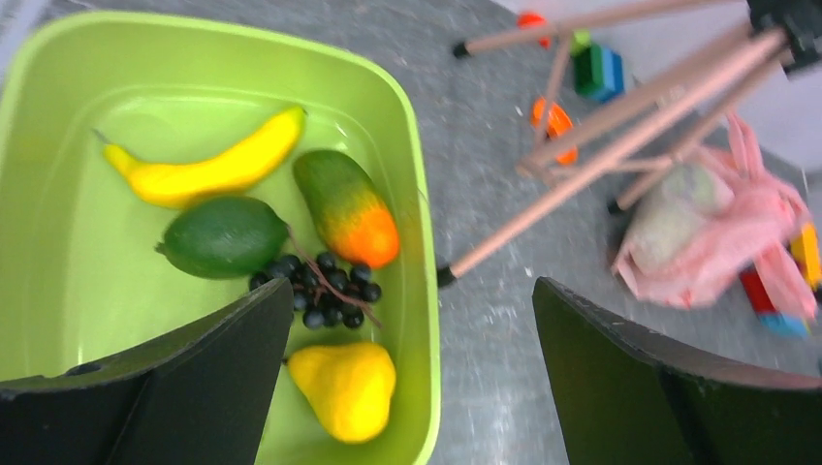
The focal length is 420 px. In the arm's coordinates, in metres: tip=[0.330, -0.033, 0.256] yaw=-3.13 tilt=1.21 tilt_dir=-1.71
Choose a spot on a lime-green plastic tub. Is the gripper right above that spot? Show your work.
Lime-green plastic tub: pixel (173, 81)
Going straight down, the gripper lands at: (314, 328)
Offset right in the image ≈ -0.132 m
Offset up in the image ≈ 0.198 m
Image right, in the arm's axes = (cos(yaw), sin(yaw)) = (cos(-3.13), sin(-3.13)) = (-1.000, -0.012)
Image up, in the arm's axes = (-sin(yaw), cos(yaw)) = (0.012, -1.000)
Move = offset right × image right + offset up × image up = -0.132 × (-1.000, -0.012) + 0.198 × (0.012, -1.000) = (0.134, -0.196) m
Target = tip + move = (0.330, -0.033) + (0.134, -0.196) = (0.464, -0.229) m
Distance to move = √(0.134² + (-0.196)²) = 0.237 m
Lined up (within 0.02 m)? 0.237 ≥ 0.02, so no
